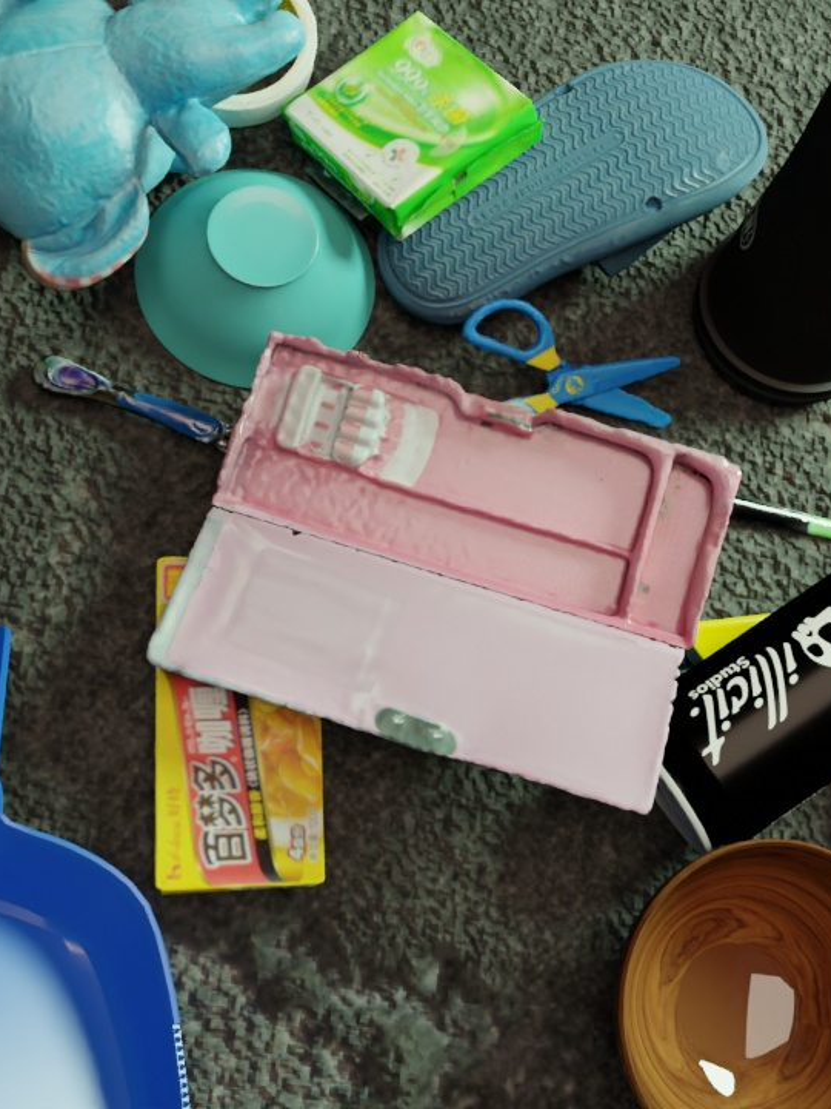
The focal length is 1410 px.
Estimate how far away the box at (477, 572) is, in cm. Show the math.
Endpoints: (212, 497), (691, 639)
True size ~ 22.8 cm
Apparent size = sqrt((691 - 212)**2 + (639 - 497)**2) = 500 px
Depth = focal length * true size / apparent size = 1410 * 22.8 / 500 = 64.3 cm
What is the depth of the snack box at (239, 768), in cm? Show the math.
Endpoints: (169, 672), (169, 894)
True size ~ 10.2 cm
Apparent size = 894 - 672 = 222 px
Depth = focal length * true size / apparent size = 1410 * 10.2 / 222 = 64.8 cm
